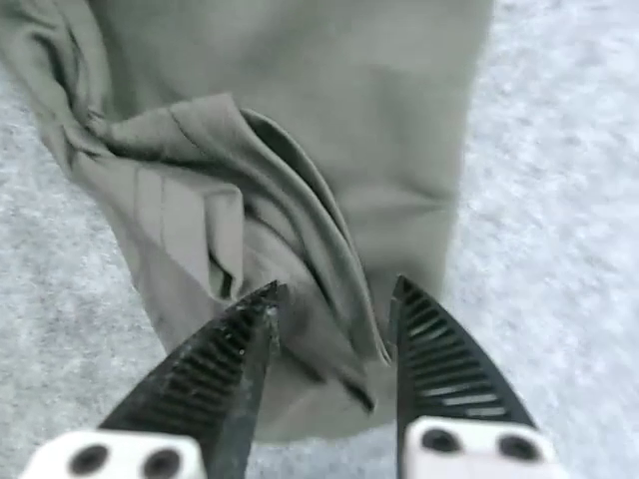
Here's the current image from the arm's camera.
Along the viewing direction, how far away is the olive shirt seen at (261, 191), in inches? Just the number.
6.1
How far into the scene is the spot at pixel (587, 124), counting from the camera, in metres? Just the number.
0.163
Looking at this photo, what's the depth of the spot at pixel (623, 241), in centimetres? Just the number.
18.8
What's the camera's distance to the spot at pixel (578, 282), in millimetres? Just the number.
196
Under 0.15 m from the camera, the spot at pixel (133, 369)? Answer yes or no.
no
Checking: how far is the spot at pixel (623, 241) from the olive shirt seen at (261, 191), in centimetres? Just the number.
15.0
